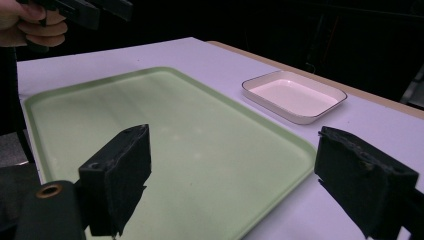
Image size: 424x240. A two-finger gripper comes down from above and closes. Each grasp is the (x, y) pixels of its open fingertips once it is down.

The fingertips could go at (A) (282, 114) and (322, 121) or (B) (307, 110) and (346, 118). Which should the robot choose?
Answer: B

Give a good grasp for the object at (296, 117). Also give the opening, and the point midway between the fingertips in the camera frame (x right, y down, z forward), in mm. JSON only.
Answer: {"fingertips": [[305, 114], [330, 126]], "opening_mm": 40, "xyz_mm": [166, 1, 339]}

